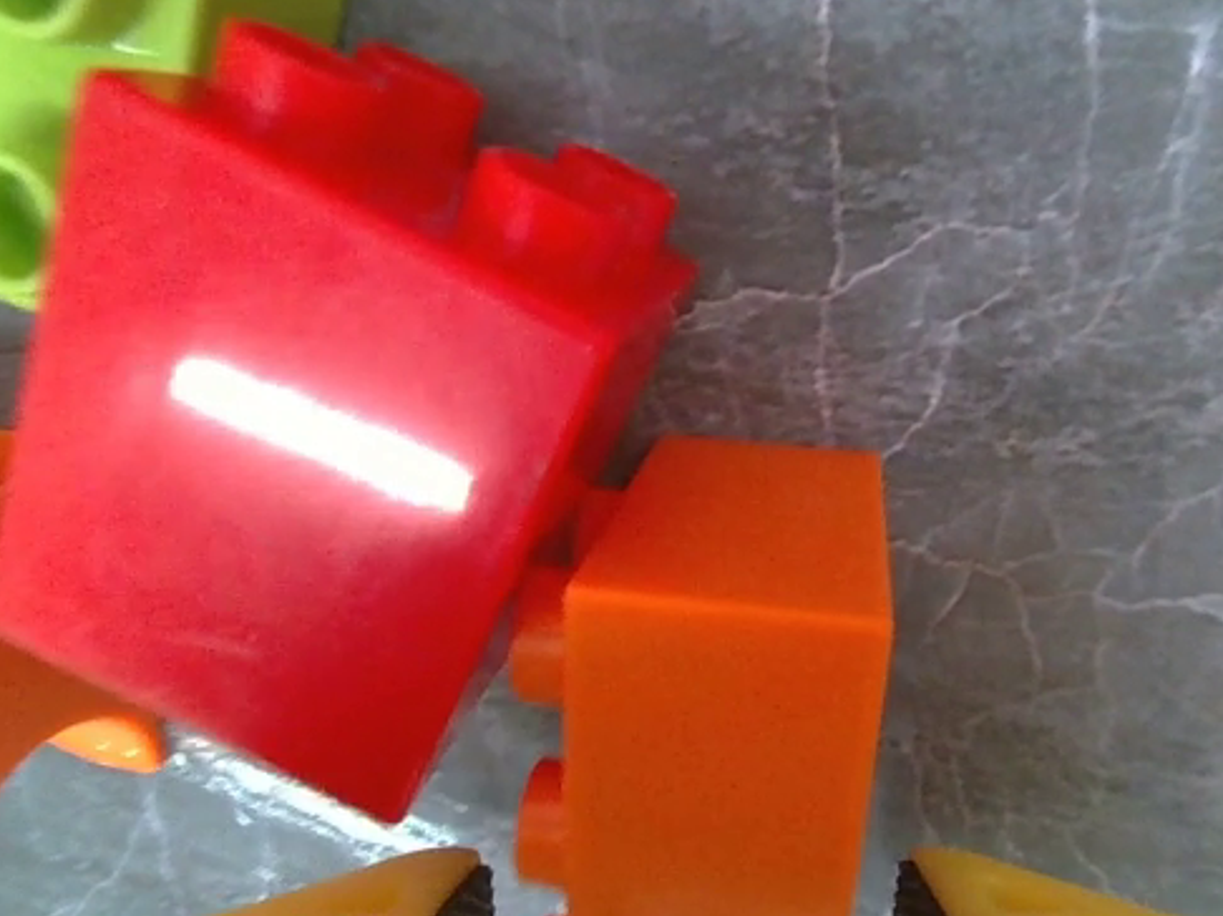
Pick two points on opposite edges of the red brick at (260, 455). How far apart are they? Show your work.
Physical span ≈ 4.6 cm
Edges: (145, 699), (443, 72)
Span in pixels = √((443 − 145)² + (699 − 72)²) = 694 px
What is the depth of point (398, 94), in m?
0.06
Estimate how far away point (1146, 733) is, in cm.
8.9
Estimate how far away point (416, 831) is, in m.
0.11
